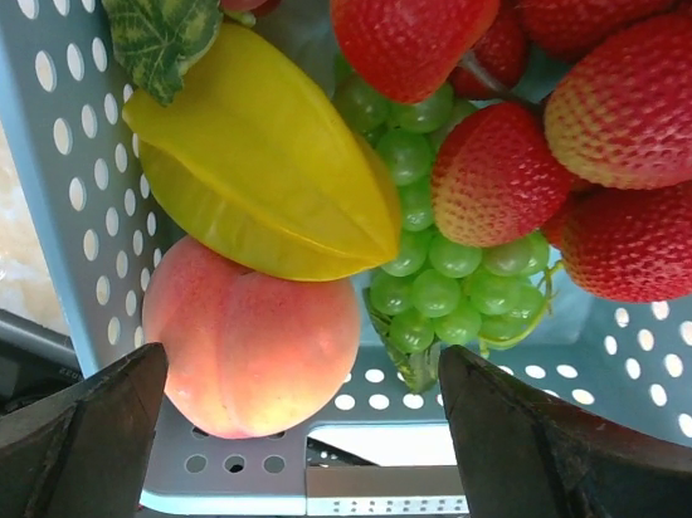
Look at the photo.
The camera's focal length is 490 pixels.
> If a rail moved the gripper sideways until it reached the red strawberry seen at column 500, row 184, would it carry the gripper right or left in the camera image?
right
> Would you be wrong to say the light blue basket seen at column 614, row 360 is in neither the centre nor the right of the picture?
yes
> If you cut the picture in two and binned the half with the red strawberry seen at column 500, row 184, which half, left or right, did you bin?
right
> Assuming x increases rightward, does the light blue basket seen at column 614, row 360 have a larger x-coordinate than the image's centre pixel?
yes
